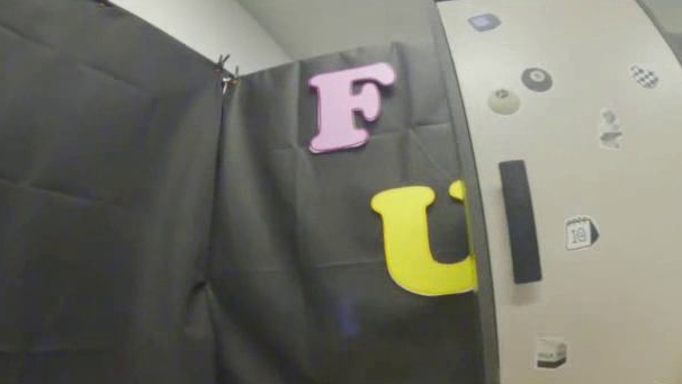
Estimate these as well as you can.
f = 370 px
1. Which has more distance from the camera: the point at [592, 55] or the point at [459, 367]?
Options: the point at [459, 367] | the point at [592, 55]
the point at [459, 367]
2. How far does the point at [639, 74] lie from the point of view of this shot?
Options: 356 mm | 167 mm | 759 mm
356 mm
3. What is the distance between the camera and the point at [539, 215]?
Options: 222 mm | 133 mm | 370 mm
370 mm
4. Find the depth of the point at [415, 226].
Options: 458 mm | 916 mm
916 mm
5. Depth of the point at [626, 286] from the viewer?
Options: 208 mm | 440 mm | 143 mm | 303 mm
303 mm
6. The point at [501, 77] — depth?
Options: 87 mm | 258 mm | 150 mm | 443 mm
443 mm
